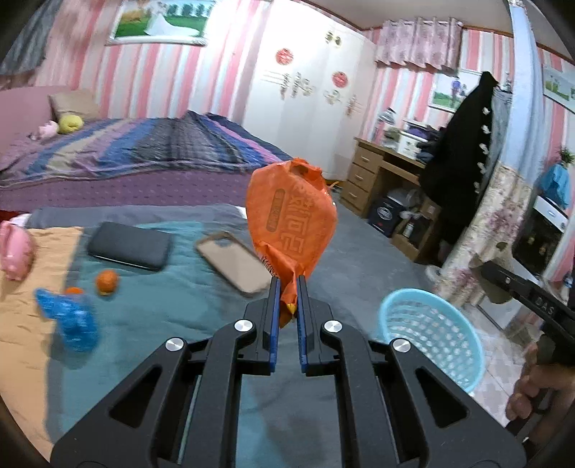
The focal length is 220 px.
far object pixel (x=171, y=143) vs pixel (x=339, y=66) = pixel (x=339, y=66)
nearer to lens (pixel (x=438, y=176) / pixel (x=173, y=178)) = pixel (x=173, y=178)
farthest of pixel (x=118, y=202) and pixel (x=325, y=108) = pixel (x=325, y=108)
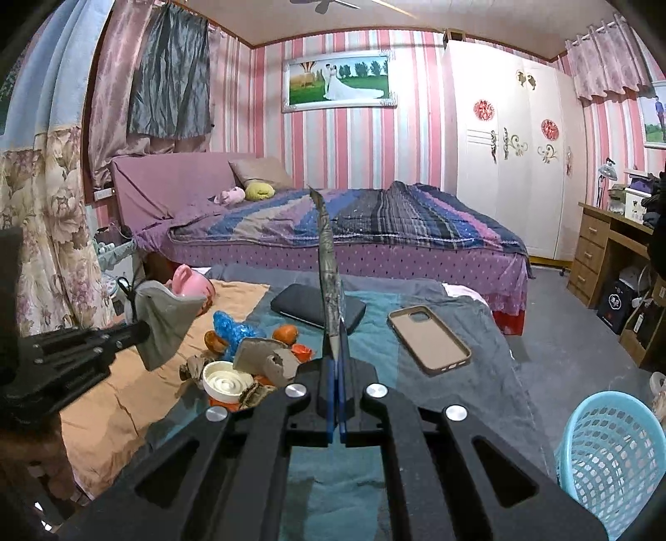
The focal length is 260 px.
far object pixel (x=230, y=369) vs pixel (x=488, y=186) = pixel (x=488, y=186)
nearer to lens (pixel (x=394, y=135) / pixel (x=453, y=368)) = pixel (x=453, y=368)
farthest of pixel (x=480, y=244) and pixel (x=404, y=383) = pixel (x=480, y=244)
